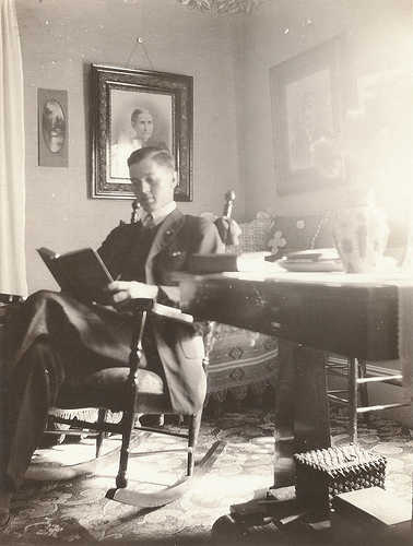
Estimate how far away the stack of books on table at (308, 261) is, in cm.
142.0
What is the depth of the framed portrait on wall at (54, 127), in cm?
278.1
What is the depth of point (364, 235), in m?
1.255
